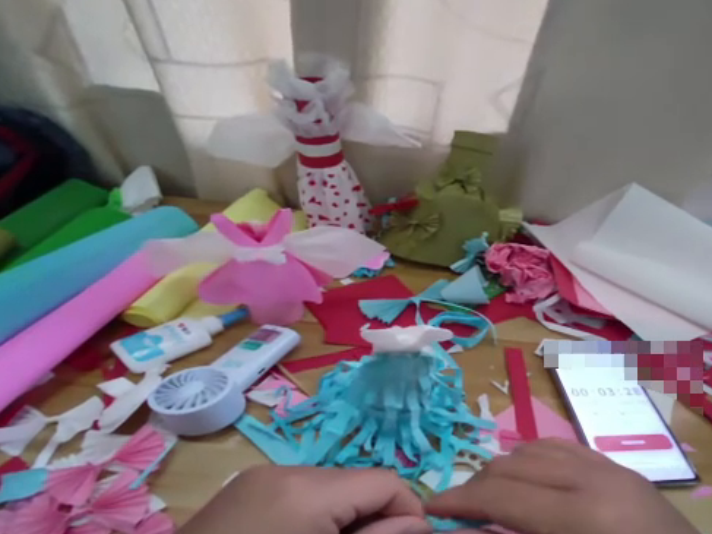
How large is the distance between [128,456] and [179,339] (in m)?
0.120

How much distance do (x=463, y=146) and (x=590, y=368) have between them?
1.057ft

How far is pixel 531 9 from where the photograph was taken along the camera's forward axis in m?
0.426

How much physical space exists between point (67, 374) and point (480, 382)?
0.326 meters

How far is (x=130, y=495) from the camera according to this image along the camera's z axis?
27.6 centimetres

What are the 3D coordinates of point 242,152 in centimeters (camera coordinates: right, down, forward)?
(-11.1, -15.0, 50.6)

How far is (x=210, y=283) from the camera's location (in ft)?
1.290

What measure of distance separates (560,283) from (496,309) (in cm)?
7.3

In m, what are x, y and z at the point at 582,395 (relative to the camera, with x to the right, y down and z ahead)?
(0.188, 0.141, 0.346)

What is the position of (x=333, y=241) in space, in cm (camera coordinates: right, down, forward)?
(-1.6, -2.6, 38.5)

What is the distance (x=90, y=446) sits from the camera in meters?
0.313

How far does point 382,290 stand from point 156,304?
0.206m

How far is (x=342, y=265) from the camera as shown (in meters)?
0.417

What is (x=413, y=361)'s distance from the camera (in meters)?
0.267

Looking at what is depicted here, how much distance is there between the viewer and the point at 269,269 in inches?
14.97

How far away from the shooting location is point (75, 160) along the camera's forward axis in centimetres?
60.5

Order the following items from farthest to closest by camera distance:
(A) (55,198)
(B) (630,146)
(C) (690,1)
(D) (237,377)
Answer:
(A) (55,198) → (B) (630,146) → (C) (690,1) → (D) (237,377)

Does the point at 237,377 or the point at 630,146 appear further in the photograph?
the point at 630,146

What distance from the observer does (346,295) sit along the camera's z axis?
0.465 metres

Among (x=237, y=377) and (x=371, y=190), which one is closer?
(x=237, y=377)

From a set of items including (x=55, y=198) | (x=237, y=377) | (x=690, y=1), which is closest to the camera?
(x=237, y=377)

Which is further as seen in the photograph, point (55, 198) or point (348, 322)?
point (55, 198)

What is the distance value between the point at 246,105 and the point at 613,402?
0.502 m
